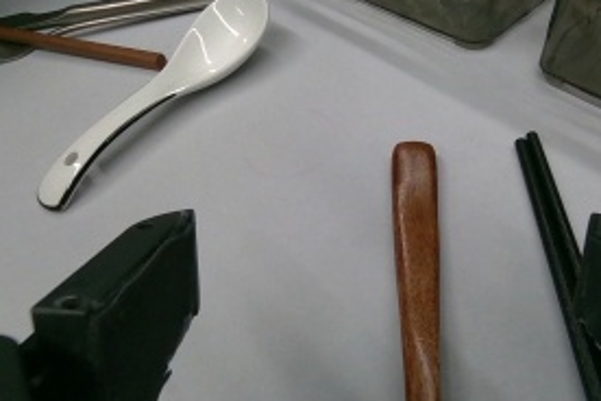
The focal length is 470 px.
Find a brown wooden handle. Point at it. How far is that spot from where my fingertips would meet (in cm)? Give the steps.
Where the fingertips would meet: at (376, 235), depth ≈ 11.2 cm
Brown wooden handle: at (416, 253), depth ≈ 14.4 cm
Forward = object depth - fingertip depth = 14.4 - 11.2 = 3.2 cm
Right of the fingertips ≈ 1.5 cm
Down from the fingertips ≈ 0.8 cm
Straight-line distance = √(forward² + right² + down²) = √(3.2² + 1.5² + 0.8²) = 3.6 cm
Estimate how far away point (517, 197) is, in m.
0.159
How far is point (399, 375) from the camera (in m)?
0.127
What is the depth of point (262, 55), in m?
0.232
